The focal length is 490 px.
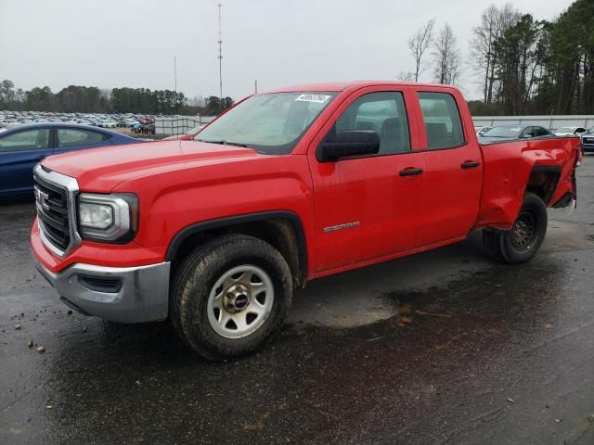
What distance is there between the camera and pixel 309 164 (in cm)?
346

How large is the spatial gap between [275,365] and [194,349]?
0.55 m

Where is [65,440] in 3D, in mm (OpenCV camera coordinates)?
(-1190, 1124, 2514)

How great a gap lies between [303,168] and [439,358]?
5.35 feet

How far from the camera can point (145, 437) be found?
2.55 metres

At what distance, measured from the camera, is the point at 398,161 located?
4016 millimetres

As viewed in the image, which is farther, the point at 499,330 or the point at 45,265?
the point at 499,330

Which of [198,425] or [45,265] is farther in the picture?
[45,265]

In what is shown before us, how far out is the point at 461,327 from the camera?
12.8 feet

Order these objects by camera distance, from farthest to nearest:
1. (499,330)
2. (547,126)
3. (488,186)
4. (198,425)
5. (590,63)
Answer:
1. (590,63)
2. (547,126)
3. (488,186)
4. (499,330)
5. (198,425)

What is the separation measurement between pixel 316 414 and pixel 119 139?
311 inches

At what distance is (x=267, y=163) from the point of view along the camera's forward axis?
3.27 m

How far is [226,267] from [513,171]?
133 inches

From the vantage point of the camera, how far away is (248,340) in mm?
3314

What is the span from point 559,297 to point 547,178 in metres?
1.71

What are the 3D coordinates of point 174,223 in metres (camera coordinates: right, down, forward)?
(-0.72, 0.01, 2.88)

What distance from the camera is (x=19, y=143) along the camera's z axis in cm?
834

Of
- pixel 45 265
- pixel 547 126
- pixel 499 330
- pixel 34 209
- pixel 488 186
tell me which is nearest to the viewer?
pixel 45 265

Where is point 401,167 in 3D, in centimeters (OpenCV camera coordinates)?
(86, -45, 401)

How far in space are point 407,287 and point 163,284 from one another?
8.83 feet

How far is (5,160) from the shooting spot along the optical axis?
320 inches

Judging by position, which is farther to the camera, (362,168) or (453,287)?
(453,287)

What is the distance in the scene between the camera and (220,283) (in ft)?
10.3
